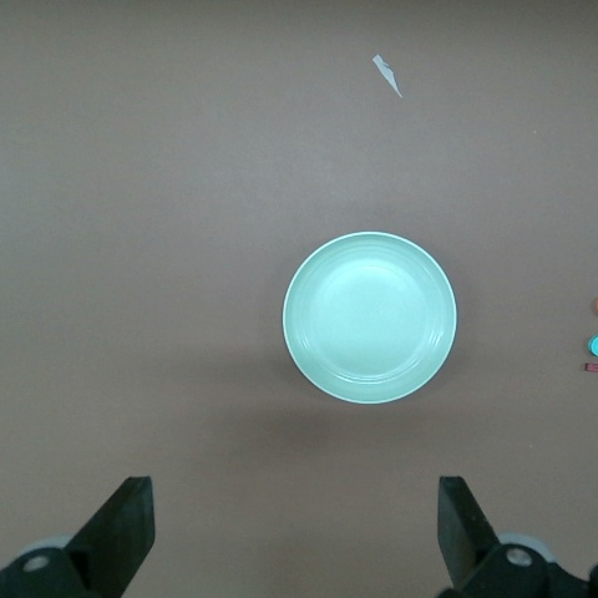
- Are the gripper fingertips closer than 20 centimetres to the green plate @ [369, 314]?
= no
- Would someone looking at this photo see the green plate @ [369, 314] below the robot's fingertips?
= no
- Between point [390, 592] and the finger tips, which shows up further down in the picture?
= point [390, 592]
